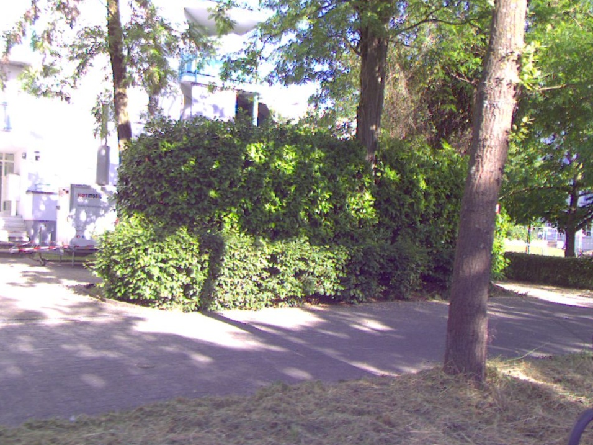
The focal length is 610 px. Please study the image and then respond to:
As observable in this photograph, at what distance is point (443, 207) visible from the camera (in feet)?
43.8

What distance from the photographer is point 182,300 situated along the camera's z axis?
9.09 meters

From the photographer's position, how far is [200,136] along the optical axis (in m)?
10.3

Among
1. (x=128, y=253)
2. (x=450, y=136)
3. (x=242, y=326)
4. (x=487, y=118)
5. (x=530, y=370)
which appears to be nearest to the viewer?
(x=487, y=118)

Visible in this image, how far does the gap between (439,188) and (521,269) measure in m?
7.98

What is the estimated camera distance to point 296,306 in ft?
32.6

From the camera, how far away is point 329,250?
10645mm

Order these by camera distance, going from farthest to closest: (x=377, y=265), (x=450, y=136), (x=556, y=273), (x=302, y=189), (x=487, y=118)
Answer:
(x=556, y=273) > (x=450, y=136) > (x=377, y=265) > (x=302, y=189) > (x=487, y=118)

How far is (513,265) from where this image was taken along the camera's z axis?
2016cm

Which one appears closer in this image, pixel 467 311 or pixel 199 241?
pixel 467 311

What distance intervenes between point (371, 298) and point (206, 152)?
4016 mm

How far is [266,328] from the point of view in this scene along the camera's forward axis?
313 inches

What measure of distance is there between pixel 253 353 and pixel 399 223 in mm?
6956

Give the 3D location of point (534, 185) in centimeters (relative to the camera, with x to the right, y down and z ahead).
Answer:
(862, -128, 2410)

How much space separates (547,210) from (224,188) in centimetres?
2016

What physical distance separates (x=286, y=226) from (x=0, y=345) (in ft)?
18.7

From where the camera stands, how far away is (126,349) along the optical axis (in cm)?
619

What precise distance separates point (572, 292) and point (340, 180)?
7.59m

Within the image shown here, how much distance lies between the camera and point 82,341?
21.0ft

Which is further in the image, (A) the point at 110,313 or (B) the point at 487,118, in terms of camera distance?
(A) the point at 110,313

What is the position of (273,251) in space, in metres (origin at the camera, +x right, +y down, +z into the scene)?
(-0.40, 0.46, 10.04)

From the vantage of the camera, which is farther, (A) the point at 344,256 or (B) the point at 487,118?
(A) the point at 344,256

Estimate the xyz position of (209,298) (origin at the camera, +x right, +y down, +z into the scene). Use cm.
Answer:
(-137, 113, 940)
